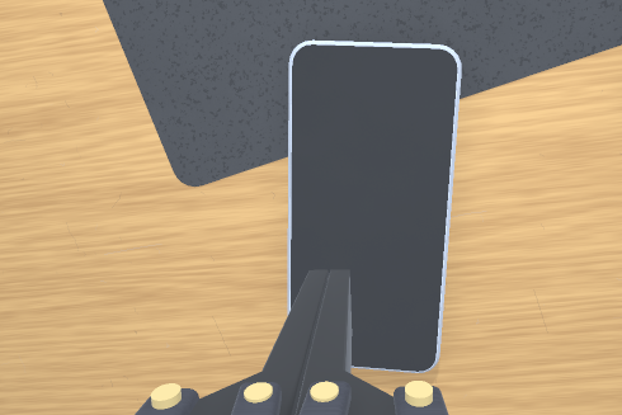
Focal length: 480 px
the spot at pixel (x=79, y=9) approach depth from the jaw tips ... 11 centimetres.
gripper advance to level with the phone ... 9 centimetres.
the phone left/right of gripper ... Right.
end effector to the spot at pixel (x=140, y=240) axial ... 11 centimetres.
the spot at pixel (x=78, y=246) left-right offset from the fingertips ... Left 14 centimetres.
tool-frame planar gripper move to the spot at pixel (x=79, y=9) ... Left 13 centimetres / up 10 centimetres.
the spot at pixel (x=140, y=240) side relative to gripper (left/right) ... Left.
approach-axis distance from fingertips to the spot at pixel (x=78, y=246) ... 11 centimetres.
